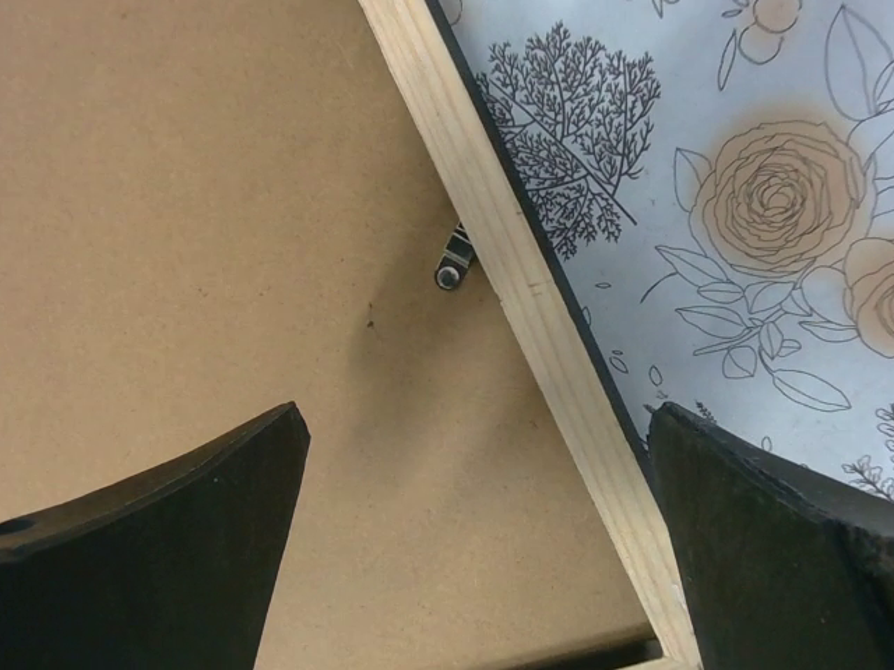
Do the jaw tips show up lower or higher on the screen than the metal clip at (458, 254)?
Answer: Lower
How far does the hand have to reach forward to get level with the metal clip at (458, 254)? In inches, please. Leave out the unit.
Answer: 1.5
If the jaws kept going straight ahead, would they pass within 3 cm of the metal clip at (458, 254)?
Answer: Yes
